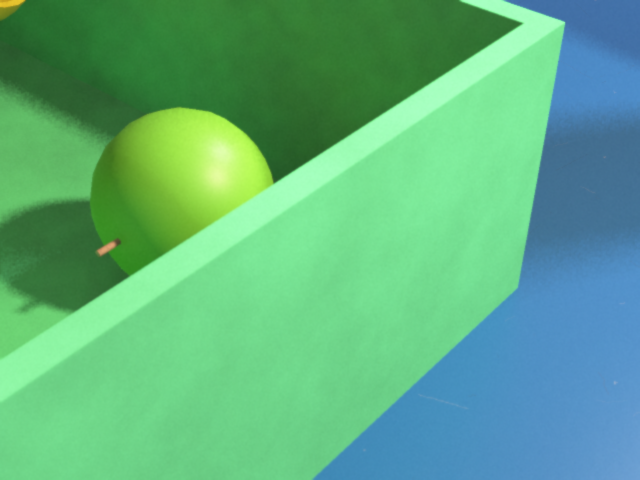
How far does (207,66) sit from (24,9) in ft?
0.452

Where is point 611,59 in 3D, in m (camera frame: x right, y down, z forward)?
(0.165, -0.102, 0.598)

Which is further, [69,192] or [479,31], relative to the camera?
[69,192]

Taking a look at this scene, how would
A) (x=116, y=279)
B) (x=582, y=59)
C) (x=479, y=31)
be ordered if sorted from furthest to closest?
(x=582, y=59) → (x=116, y=279) → (x=479, y=31)

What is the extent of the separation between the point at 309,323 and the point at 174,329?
6.2cm

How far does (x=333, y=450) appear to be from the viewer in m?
0.361

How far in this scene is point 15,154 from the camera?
50.3cm

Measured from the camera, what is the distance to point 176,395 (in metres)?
0.270

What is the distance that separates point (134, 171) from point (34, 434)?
165 mm

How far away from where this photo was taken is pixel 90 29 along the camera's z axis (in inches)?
20.96

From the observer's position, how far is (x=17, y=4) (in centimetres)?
44.6

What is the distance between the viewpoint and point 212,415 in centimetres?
28.8

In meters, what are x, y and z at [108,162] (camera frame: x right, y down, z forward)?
(-0.078, -0.029, 0.393)

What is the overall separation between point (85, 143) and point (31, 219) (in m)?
0.063

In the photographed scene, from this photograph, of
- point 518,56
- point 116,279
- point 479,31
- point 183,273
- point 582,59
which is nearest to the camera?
point 183,273

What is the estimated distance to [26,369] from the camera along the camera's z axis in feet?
0.745

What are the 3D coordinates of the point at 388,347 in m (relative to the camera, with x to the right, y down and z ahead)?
(0.023, 0.037, 0.361)

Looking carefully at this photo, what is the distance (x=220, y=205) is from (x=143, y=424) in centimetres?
13.3

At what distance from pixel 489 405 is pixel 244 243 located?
156 mm

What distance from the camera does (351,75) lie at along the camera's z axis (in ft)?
1.407

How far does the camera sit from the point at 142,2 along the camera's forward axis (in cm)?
49.5

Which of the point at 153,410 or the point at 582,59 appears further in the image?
the point at 582,59
